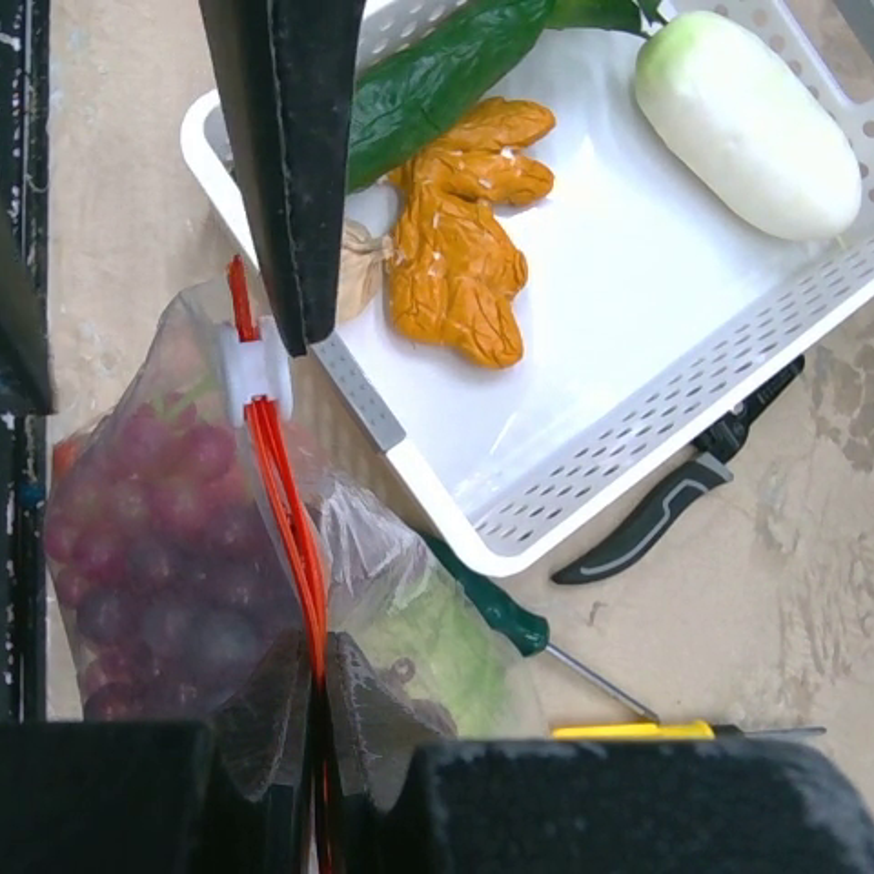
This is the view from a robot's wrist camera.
Q: Would the gripper still be short of the black handle at (700, 474) after advancing 27 centimeters in the direction it points? (Y/N)
A: N
Q: How far away from the fingertips is the white basket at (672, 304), in centimetres?
A: 32.1 centimeters
Q: Which direction and how far sideways to align the fingertips with the black handle at (700, 474), in centimetres?
A: right 18.5 centimeters
Q: By how much, and which way, is the green cucumber at (421, 90) off to the side of the gripper, in centimetres?
A: right 4.4 centimeters
Q: How far to go forward till I'm level with the green cucumber at (421, 90), in centimetres?
A: 26.3 centimeters
